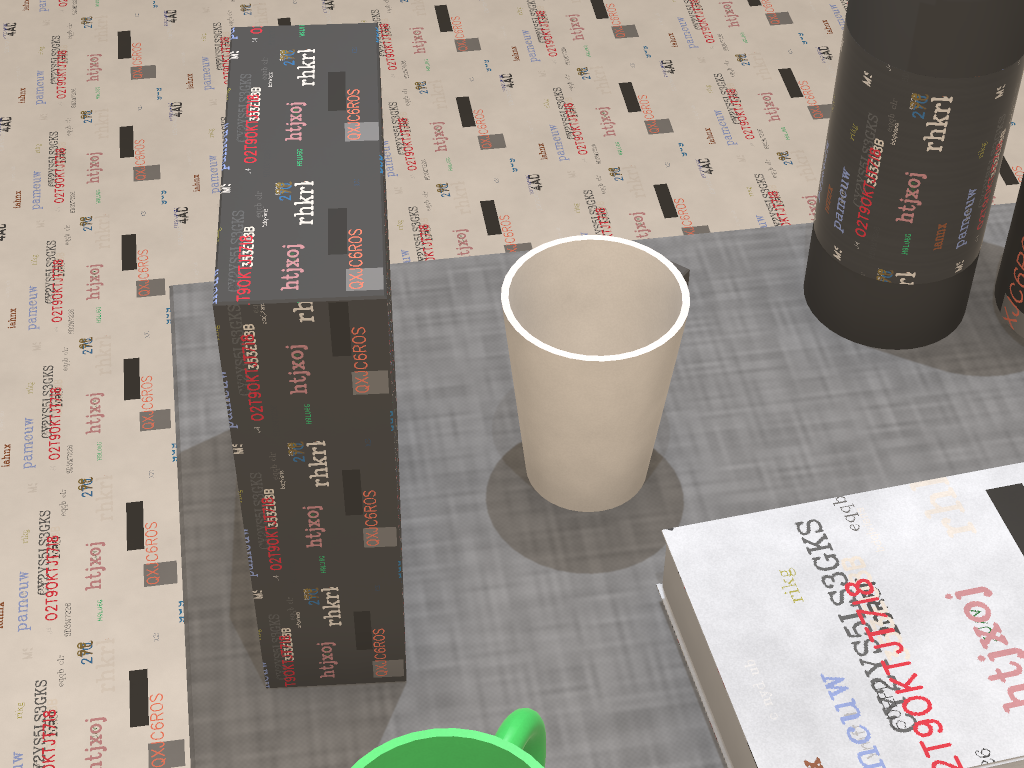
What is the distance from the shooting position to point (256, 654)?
28.70 inches

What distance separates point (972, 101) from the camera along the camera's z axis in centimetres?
75.9

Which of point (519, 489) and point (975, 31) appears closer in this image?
point (975, 31)

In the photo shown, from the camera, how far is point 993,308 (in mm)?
875

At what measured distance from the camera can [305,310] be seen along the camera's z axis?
582 millimetres

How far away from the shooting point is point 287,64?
0.67 m

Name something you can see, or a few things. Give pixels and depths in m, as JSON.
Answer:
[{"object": "box", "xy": [312, 351], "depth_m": 0.594}]

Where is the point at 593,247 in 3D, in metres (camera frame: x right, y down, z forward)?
(0.033, -0.055, 0.759)

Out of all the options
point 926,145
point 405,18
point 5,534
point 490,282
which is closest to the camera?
point 926,145

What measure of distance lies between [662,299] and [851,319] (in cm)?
13.4

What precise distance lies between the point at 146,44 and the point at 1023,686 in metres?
1.65

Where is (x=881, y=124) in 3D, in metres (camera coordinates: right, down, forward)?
(0.153, -0.108, 0.775)

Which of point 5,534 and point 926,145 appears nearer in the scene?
point 926,145

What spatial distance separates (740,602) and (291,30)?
0.27 m

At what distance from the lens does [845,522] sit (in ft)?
2.41

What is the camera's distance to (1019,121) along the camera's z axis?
204.1cm

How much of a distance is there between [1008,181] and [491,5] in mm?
635

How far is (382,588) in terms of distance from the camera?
0.68 meters
